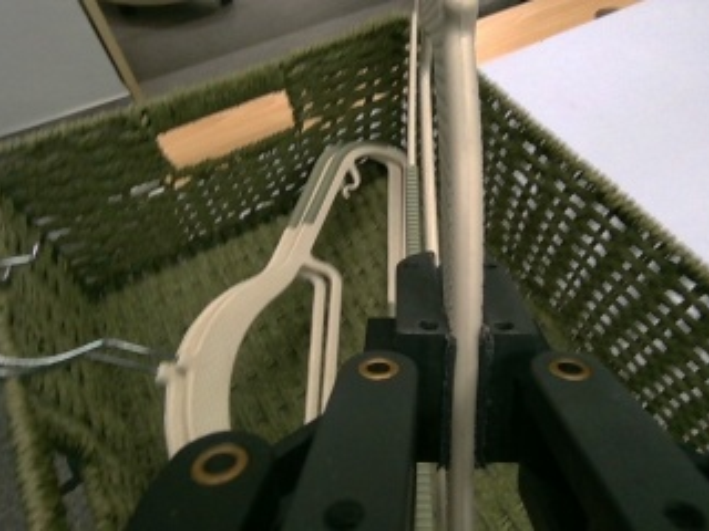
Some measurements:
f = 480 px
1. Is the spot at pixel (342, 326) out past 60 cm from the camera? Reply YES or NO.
NO.
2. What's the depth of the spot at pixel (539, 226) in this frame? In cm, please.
27.3
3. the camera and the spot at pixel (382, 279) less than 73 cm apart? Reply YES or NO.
YES.
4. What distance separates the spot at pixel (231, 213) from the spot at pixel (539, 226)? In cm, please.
21.0
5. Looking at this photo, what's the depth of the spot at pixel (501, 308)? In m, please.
0.084
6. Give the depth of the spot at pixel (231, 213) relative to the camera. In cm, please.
35.0
